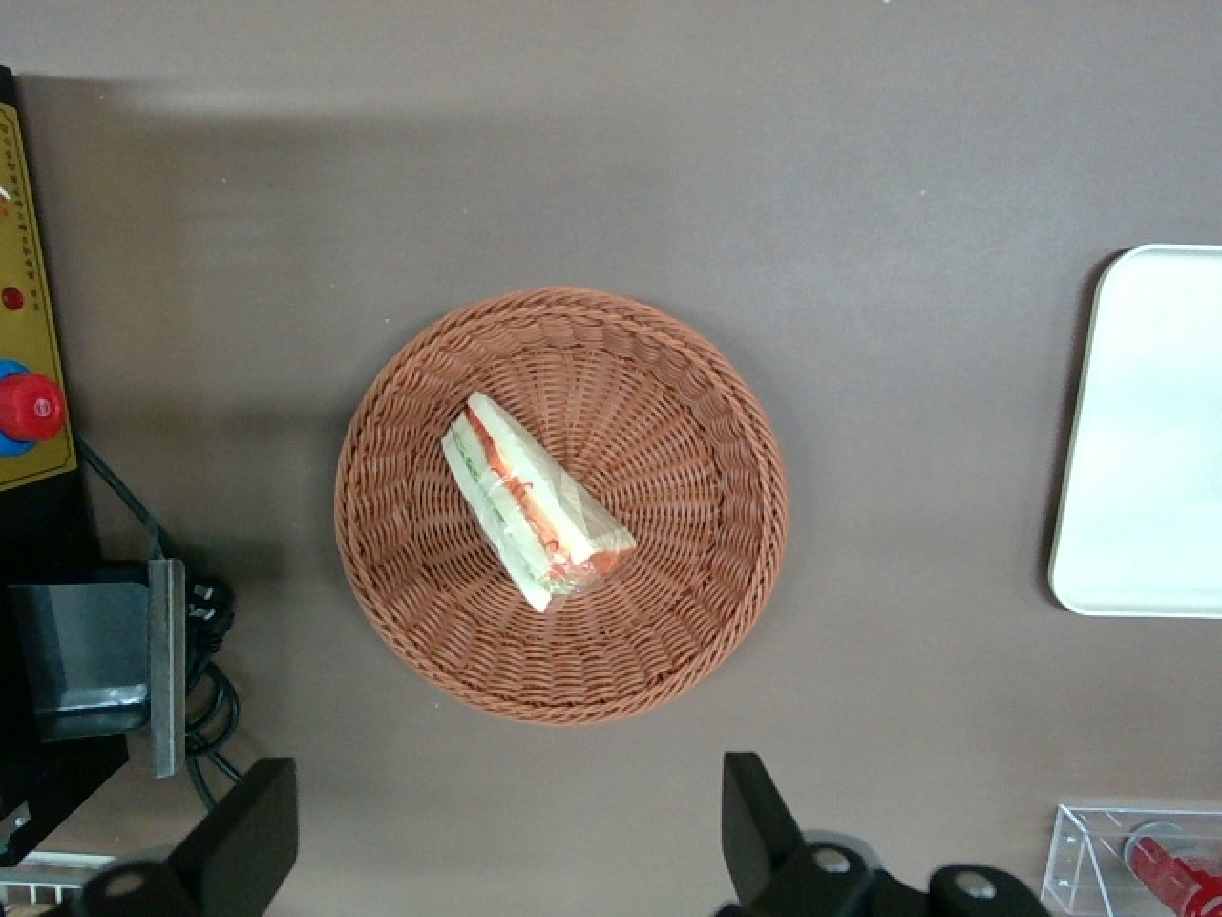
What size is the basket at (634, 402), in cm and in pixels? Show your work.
Actual size ≈ 28.9 cm
Edges: (337, 506), (785, 506)
Size in the image = 785 - 337 = 448 px
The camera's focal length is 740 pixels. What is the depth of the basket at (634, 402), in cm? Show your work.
Depth = focal length * actual size / size in the image = 740 * 28.9 / 448 = 47.7 cm
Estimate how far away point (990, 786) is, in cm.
58.5
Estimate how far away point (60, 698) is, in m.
0.486
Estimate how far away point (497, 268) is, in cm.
49.7
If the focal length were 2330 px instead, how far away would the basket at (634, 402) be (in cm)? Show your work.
Depth = focal length * actual size / size in the image = 2330 * 28.9 / 448 = 150.3 cm
